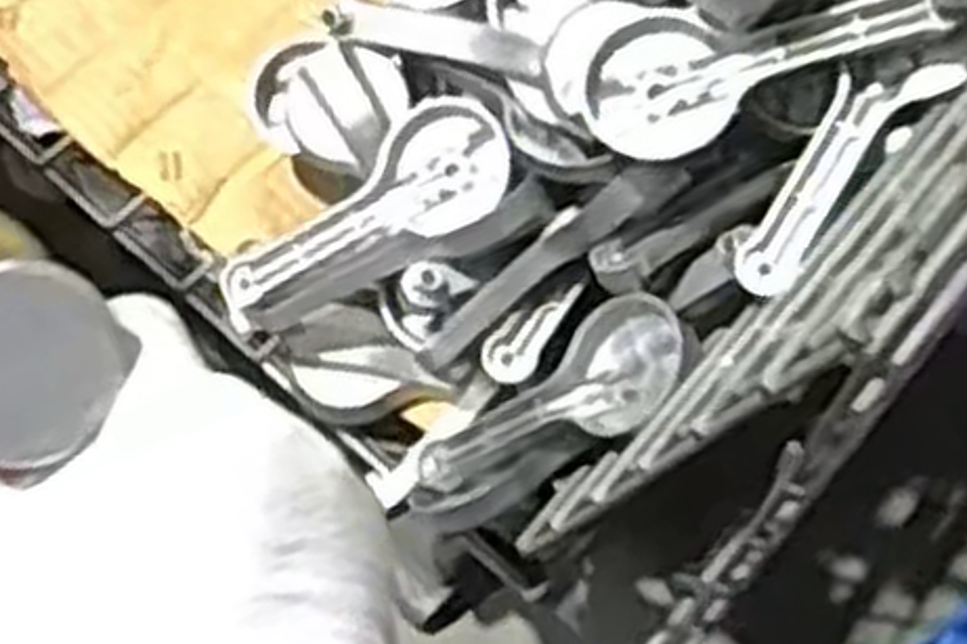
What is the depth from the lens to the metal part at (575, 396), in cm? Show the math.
Edges: (443, 492), (668, 307)
Physical size across the view ≈ 12.1 cm
Size in pixels = √((668 - 443)² + (492 - 307)²) = 291 px
Focal length ≈ 1640 px
Distance = focal length · physical size / size in pixels = 1640 · 12.1 / 291 = 68.2 cm
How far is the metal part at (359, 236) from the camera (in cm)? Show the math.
Edges: (242, 337), (499, 120)
Physical size across the view ≈ 14.7 cm
Size in pixels = √((499 - 242)² + (337 - 120)²) = 336 px
Distance = focal length · physical size / size in pixels = 1640 · 14.7 / 336 = 71.8 cm
